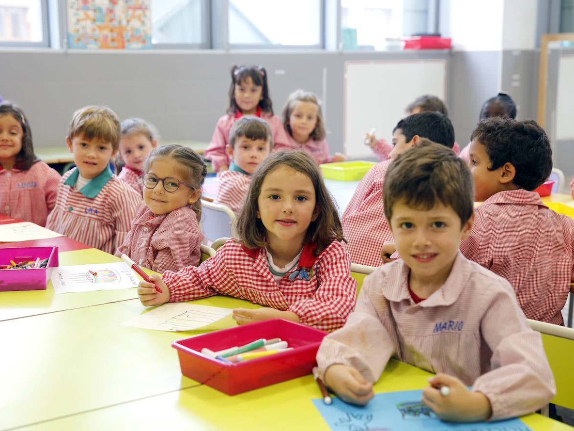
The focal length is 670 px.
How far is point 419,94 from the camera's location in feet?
24.2

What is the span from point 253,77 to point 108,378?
3751 millimetres

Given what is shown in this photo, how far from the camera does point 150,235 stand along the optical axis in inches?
93.3

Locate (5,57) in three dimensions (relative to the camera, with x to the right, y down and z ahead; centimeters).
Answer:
(-211, -119, 505)

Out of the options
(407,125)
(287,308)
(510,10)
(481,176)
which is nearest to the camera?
(287,308)

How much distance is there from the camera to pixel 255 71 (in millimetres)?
4846

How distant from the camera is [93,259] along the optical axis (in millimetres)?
2255

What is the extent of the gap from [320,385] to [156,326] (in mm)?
540

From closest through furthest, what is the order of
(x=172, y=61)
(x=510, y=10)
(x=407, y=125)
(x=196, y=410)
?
(x=196, y=410) < (x=407, y=125) < (x=172, y=61) < (x=510, y=10)

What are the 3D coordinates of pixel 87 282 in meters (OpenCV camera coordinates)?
(-0.59, 0.20, 1.99)

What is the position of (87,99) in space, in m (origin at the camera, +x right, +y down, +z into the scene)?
(-1.62, -0.94, 5.48)

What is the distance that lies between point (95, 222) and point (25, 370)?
155 cm

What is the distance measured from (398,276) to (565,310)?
3.20m

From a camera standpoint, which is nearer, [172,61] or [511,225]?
[511,225]

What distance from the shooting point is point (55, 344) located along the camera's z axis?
1509 mm

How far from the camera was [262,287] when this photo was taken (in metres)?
1.81

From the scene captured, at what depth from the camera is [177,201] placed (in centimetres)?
235

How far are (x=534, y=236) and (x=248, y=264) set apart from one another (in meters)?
0.86

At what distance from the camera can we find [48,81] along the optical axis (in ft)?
17.3

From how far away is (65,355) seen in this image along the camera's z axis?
1447 mm

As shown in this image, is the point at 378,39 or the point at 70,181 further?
the point at 378,39

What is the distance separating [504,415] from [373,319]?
0.32 metres

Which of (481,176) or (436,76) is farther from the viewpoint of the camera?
(436,76)
